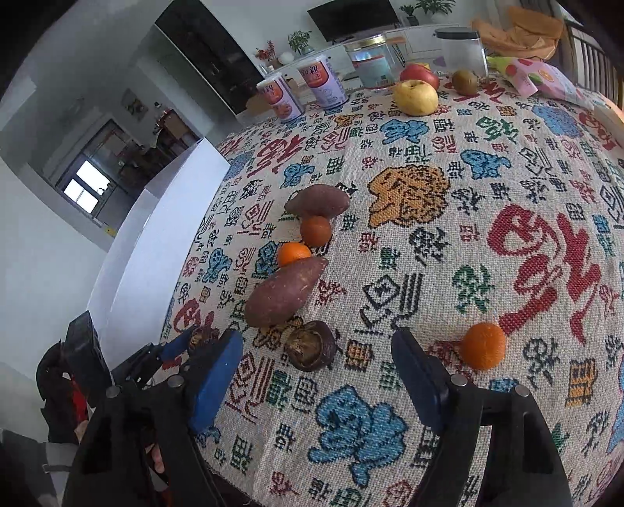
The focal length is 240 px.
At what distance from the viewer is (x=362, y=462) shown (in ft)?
0.42

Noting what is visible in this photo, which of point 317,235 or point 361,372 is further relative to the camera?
point 317,235

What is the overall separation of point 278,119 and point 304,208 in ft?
1.46

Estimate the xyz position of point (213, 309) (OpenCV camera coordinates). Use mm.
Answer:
(-129, 53, 281)

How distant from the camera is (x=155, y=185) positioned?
1.782 ft

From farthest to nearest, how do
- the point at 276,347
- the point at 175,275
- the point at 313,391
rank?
the point at 175,275
the point at 276,347
the point at 313,391

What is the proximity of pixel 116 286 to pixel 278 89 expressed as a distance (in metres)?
0.61

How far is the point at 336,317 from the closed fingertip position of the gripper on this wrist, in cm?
7.2

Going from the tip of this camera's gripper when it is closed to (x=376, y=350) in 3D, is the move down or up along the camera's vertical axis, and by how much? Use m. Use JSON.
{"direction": "down", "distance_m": 0.025}

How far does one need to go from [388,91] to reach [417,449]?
524 mm

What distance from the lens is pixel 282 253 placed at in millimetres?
226

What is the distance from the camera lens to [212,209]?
42.6 centimetres

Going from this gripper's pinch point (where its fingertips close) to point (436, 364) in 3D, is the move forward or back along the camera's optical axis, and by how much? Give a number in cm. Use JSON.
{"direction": "back", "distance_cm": 5.1}

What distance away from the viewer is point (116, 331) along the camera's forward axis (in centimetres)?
24.7

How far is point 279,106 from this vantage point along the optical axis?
447 mm

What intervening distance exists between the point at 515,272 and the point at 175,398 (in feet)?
0.72

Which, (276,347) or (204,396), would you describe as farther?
(276,347)

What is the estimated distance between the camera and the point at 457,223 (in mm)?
185

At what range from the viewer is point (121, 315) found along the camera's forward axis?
0.26m

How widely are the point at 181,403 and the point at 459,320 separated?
17.3cm

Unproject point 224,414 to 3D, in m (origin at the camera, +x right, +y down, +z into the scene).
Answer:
(-0.092, 0.148, 0.198)

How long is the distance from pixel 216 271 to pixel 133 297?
14.4cm

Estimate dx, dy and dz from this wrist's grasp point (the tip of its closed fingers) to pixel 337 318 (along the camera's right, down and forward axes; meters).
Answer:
(0.017, 0.006, 0.069)

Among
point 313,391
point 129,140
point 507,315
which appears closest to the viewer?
point 507,315

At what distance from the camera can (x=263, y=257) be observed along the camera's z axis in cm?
28.2

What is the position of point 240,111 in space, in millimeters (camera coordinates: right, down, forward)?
(-1105, -2317, 2884)

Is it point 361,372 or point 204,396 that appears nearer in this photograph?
point 204,396
